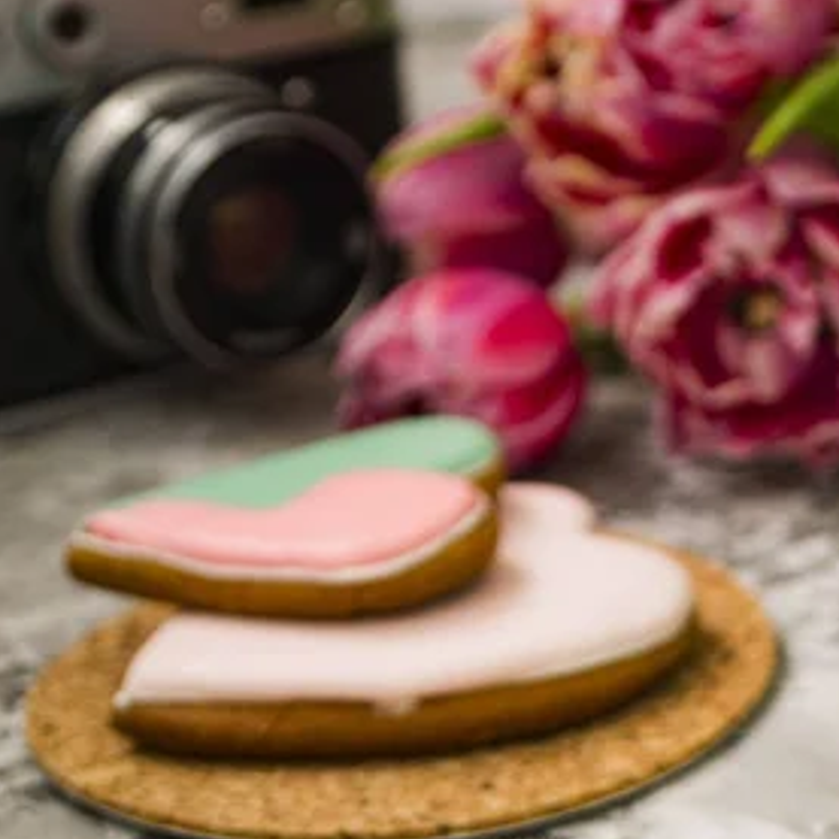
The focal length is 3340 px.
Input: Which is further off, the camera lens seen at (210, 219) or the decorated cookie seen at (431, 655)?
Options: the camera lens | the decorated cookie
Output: the camera lens
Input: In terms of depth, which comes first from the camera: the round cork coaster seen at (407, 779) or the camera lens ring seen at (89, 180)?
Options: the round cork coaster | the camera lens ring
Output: the round cork coaster
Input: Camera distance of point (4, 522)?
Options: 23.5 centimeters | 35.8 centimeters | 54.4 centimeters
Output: 54.4 centimeters
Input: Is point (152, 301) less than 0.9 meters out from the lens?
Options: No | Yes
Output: Yes
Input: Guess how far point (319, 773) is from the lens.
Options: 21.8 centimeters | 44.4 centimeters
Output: 44.4 centimeters
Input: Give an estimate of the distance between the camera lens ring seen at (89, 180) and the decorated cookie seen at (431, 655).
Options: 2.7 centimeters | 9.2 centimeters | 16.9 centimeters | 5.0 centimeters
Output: 16.9 centimeters
